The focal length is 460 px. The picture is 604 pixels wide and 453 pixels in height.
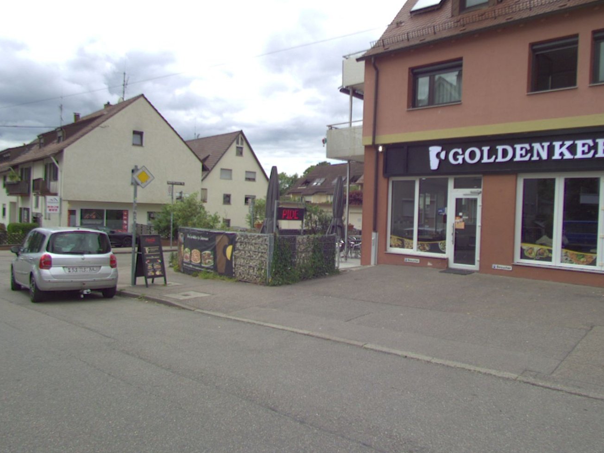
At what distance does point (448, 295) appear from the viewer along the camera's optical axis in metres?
9.66

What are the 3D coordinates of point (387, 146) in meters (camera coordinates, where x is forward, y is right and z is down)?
(14.53, 2.68, -2.46)

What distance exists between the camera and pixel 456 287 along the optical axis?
10725mm

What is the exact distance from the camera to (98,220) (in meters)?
37.3

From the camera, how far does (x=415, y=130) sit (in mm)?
13791

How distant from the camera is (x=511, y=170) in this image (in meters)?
12.0

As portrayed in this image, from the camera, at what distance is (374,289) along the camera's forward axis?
10.7 metres

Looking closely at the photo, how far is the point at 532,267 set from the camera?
11.7m

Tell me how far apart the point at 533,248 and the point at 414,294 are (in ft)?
13.7

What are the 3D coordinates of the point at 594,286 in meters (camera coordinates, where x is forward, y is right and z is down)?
(10.72, 6.84, 1.36)

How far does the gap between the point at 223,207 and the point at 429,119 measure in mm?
39762

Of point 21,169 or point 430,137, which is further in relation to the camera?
point 21,169

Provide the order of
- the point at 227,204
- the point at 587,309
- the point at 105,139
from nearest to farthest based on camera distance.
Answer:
the point at 587,309
the point at 105,139
the point at 227,204

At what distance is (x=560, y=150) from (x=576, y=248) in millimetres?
2349

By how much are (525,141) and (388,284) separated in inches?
200

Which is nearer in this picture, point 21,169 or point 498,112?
point 498,112

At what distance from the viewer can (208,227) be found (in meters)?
14.5

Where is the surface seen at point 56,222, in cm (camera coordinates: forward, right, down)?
(3169, -1656, -26)

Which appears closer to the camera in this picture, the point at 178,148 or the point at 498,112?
the point at 498,112

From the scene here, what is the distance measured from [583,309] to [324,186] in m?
70.2

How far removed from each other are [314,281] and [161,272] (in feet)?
12.8

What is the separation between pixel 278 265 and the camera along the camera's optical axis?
1156cm

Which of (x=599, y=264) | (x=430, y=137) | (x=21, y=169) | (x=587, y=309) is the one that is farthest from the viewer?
(x=21, y=169)
